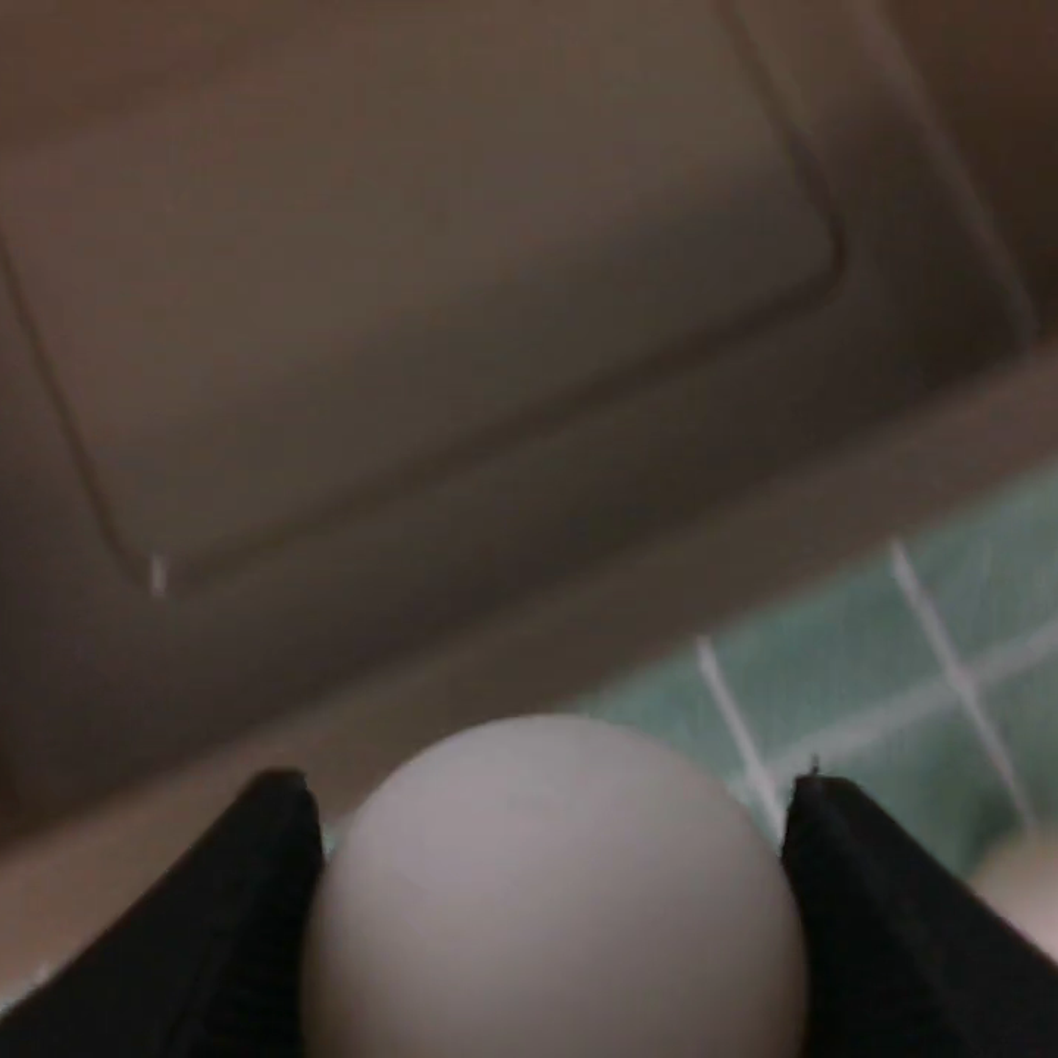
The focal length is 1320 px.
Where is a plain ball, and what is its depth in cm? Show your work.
Location: (554, 916)
Edge pixels: (319, 886), (788, 886)
Size in the image = 788 - 319 = 469 px
Actual size: about 3.4 cm
Depth = focal length * actual size / size in the image = 1320 * 3.4 / 469 = 9.6 cm
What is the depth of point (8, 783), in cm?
24.8
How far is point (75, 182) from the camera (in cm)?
27.6
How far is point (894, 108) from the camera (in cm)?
29.7
